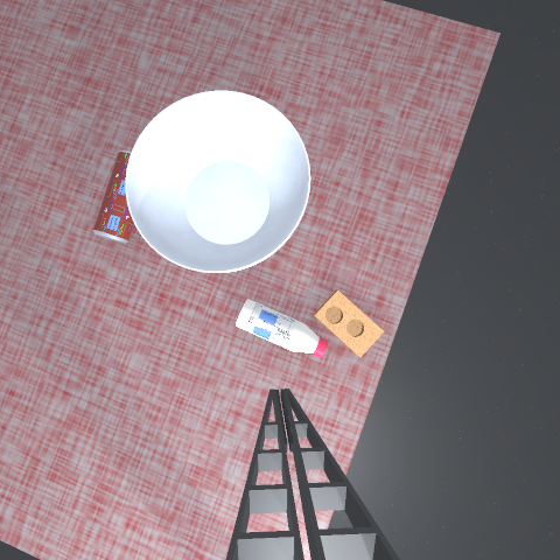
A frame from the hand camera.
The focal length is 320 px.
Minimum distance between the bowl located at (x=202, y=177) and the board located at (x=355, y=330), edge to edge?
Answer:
About 11 cm.
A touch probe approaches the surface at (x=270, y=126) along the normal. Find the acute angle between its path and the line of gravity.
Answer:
About 70 degrees.
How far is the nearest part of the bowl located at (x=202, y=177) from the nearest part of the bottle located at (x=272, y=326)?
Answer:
About 5 cm.
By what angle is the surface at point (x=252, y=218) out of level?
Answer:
About 0 degrees.
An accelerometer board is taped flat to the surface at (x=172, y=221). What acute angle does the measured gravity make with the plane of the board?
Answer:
About 41 degrees.
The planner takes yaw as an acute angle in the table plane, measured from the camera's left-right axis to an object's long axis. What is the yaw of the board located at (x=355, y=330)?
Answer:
About 42 degrees.
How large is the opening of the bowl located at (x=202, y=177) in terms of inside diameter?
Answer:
About 24 cm.
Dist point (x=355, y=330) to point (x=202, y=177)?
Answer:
About 34 cm.
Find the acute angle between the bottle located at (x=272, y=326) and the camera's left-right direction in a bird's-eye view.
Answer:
About 23 degrees.
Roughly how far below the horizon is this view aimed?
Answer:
About 86 degrees.
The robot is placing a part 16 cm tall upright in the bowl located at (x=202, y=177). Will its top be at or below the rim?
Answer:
No.
